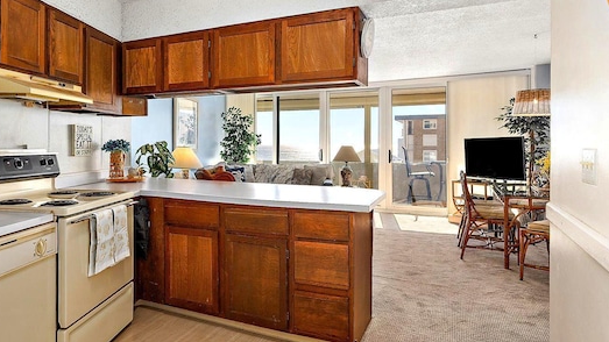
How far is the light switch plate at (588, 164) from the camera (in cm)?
126.6
